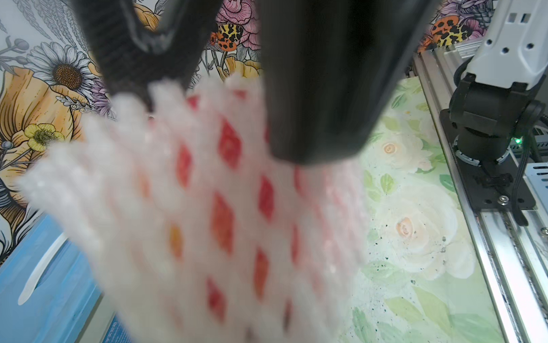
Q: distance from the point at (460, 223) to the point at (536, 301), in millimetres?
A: 100 millimeters
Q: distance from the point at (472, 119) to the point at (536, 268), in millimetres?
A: 182 millimeters
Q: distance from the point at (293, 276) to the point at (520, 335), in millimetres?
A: 350 millimeters
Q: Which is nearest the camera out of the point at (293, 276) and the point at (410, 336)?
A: The point at (293, 276)
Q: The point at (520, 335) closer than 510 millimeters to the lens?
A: Yes
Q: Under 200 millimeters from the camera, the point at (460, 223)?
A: No
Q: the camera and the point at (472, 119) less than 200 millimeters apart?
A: No
